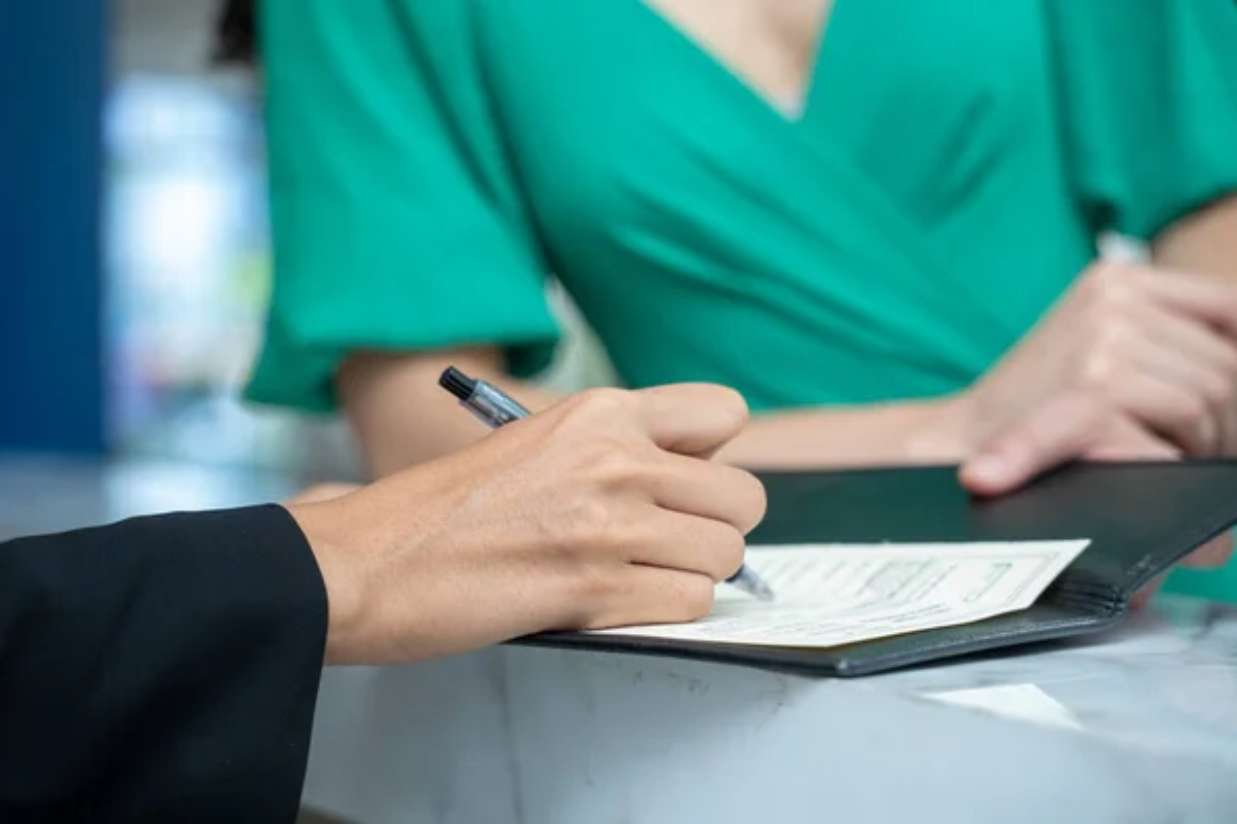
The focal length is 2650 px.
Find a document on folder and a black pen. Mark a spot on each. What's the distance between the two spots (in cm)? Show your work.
Document on folder: at (871, 590), depth ≈ 94.9 cm
Black pen: at (510, 413), depth ≈ 98.1 cm
Gap across the image ≈ 14.5 cm
Depth gap = 98.1 - 94.9 = 3.2 cm
Total distance = √(gap across the image² + depth gap²) = √(14.5² + 3.2²) = 14.8 cm
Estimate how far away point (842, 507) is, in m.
1.08
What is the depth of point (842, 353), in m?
1.33
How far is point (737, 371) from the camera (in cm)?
134.6
